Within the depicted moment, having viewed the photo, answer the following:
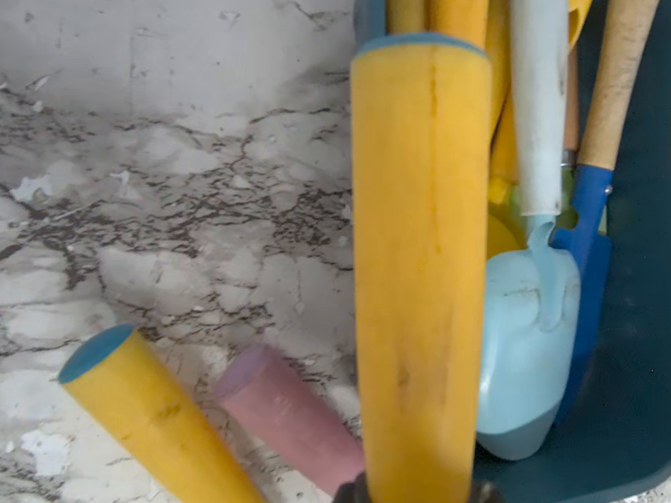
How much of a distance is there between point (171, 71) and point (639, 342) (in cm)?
24.8

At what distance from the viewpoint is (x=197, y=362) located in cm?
20.6

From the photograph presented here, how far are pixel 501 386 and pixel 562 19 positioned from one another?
145 millimetres

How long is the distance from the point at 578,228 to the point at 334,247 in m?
0.12

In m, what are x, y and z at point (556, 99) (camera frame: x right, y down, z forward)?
(0.092, -0.059, 0.184)

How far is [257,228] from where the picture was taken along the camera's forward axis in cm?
21.2

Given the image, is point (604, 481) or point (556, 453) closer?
point (604, 481)

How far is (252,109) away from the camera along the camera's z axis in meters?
0.21

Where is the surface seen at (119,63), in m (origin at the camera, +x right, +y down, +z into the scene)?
(-0.083, -0.069, 0.201)

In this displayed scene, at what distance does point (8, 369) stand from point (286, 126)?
0.435 ft

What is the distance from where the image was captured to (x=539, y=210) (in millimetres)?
189

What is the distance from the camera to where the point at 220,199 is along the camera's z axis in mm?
209

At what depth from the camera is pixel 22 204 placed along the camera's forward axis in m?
0.19

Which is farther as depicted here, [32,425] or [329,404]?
[329,404]

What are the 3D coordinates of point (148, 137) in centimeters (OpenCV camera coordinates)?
(-7.2, -4.3, 20.3)

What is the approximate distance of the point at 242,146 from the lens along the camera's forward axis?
211 millimetres

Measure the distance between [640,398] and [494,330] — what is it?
0.325ft

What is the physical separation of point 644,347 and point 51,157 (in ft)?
0.89

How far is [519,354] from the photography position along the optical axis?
187mm

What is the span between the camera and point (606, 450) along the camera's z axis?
0.20 metres
